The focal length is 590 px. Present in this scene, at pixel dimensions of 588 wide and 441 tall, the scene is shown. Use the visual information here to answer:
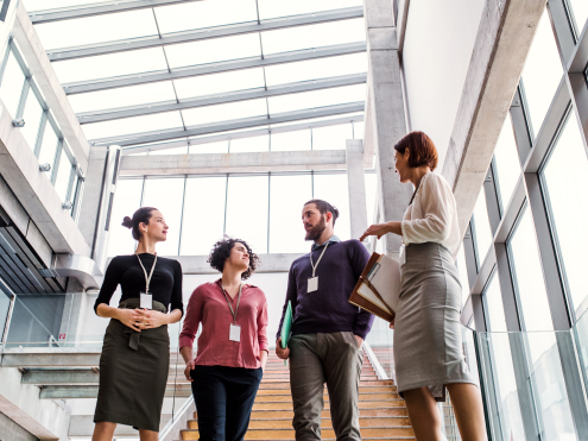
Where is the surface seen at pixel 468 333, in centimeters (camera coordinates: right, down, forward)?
(98, 63, 332)

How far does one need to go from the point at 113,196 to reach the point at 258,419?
42.3 feet

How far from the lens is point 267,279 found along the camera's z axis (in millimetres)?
18451

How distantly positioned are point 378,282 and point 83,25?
13.1 metres

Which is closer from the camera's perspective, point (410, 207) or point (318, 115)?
point (410, 207)

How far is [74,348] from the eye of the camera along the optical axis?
829 cm

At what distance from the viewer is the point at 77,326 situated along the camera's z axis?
45.1ft

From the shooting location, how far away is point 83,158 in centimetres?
1725

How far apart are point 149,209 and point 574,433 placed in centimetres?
275

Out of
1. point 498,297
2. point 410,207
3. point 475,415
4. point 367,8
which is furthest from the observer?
point 367,8

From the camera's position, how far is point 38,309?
37.0 feet

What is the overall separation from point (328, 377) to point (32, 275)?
14.2 meters

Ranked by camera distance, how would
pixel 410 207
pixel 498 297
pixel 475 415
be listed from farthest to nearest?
pixel 498 297
pixel 410 207
pixel 475 415

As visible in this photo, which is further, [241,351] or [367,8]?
[367,8]

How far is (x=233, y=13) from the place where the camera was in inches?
576

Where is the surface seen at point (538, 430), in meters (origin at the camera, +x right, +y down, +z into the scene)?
(1.33, 1.15, 3.24)

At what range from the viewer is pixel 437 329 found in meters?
2.47

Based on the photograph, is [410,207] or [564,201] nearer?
[410,207]

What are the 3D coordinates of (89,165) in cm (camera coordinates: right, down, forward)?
(-621, -166, 1758)

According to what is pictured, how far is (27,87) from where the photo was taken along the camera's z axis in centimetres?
1396

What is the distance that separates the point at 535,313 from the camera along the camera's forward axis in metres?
7.04

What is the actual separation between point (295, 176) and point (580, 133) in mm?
15200

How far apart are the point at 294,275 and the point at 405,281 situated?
1147mm
